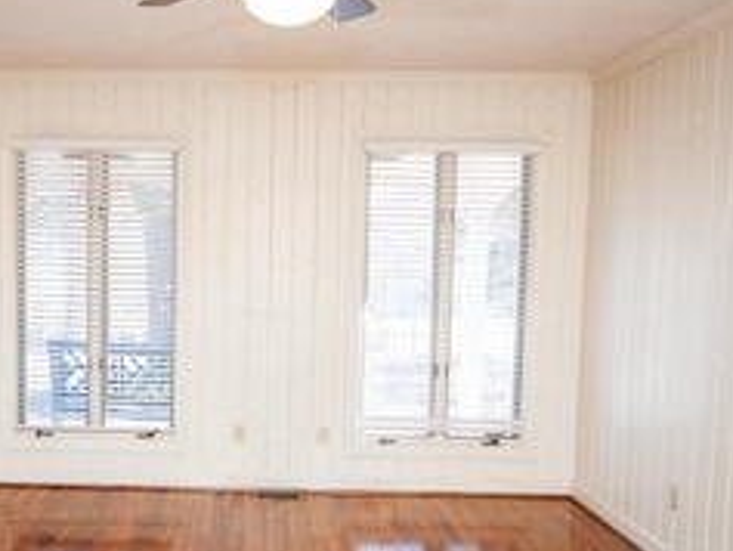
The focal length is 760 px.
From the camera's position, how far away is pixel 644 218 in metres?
4.38

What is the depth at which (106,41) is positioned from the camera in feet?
12.6

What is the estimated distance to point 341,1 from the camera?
2301mm

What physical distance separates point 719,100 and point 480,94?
1.42 meters

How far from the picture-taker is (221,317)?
4.62 metres

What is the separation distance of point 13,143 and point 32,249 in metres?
0.65

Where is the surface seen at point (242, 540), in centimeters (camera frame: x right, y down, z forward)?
(-68, 138, 381)

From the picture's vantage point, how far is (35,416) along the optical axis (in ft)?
14.5

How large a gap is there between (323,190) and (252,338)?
101cm

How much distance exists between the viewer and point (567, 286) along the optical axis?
16.4 feet

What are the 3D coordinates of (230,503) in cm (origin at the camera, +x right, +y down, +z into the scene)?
(-85, 136, 438)

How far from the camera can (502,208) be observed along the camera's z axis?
494 cm

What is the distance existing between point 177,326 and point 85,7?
78.0 inches

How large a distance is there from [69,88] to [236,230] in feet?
4.40

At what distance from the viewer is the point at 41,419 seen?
4433 mm

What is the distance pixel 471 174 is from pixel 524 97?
552mm

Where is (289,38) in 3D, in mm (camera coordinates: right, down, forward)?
(-455, -1211, 4001)

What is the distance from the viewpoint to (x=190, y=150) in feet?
14.9
